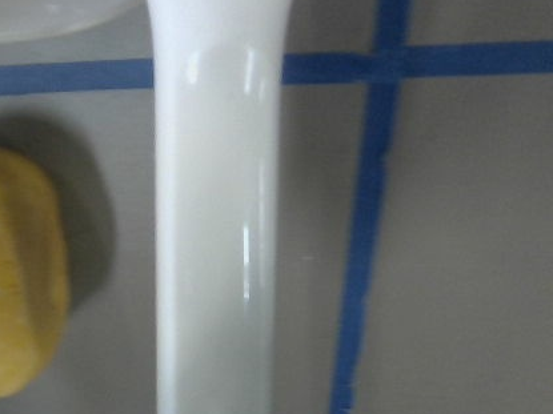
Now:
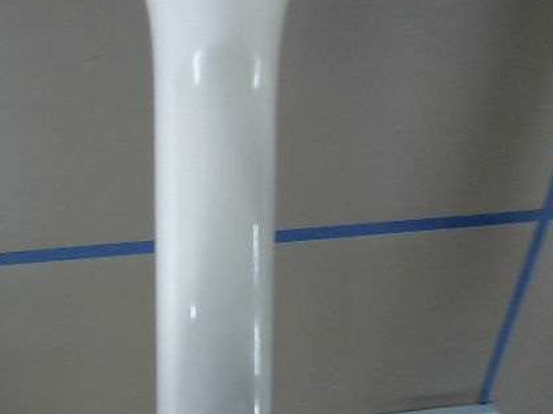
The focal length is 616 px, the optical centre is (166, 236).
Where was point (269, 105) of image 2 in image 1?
moved
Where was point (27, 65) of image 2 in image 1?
out of view
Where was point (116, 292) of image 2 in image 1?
out of view
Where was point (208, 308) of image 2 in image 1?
moved
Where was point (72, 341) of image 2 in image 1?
out of view
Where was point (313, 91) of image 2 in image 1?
out of view
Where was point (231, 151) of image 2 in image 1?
moved
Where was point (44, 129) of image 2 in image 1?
out of view
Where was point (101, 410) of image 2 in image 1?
out of view
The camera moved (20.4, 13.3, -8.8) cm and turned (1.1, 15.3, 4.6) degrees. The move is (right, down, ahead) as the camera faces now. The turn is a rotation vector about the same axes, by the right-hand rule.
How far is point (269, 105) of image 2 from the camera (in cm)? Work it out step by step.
Same point in image 1: it moved, so can't triangulate
Estimated depth ≈ 11.8 cm
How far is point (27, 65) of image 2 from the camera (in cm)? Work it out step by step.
Same point in image 1: out of view, so can't triangulate
Estimated depth ≈ 35.8 cm
